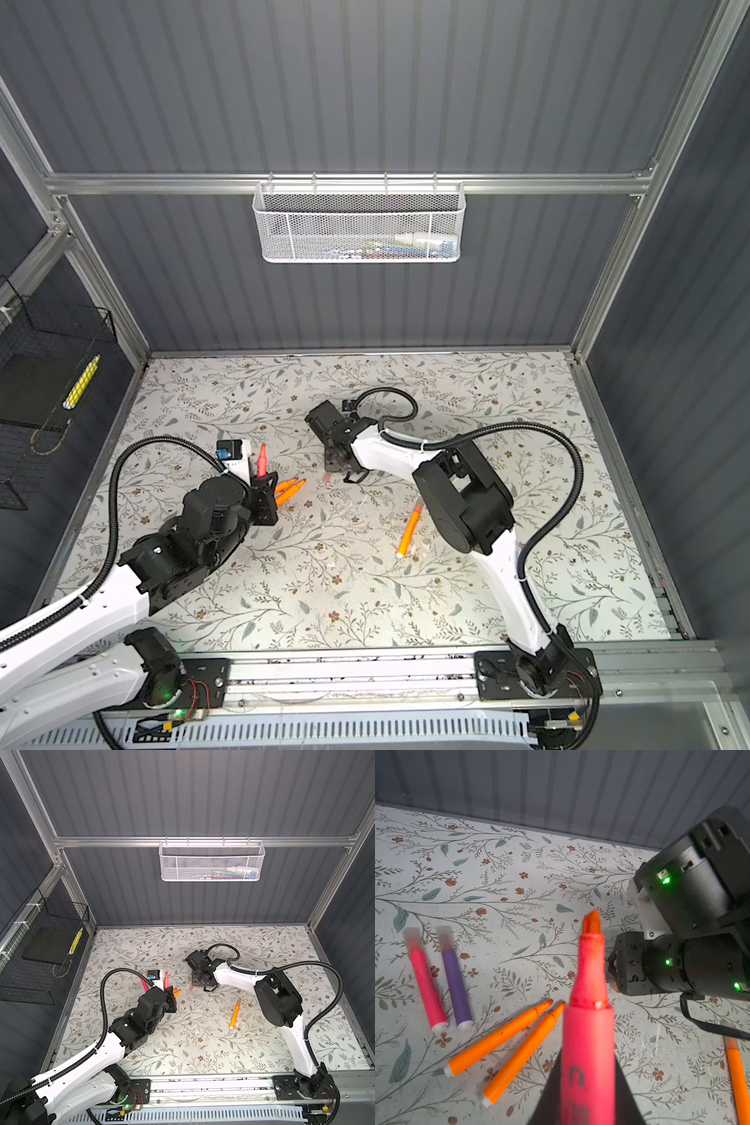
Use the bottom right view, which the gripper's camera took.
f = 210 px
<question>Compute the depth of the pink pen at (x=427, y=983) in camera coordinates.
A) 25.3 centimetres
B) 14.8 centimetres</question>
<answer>A)</answer>
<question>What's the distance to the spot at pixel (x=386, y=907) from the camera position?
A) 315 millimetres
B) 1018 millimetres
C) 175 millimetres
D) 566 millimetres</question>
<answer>A)</answer>
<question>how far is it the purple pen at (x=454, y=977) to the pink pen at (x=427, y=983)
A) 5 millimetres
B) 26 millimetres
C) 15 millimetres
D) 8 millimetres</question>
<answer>B)</answer>
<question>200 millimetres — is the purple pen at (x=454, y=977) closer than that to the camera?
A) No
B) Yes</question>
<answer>A)</answer>
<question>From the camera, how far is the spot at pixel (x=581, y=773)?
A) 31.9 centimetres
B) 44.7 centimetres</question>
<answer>B)</answer>
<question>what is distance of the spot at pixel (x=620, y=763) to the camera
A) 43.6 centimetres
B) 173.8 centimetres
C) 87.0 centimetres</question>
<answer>A)</answer>
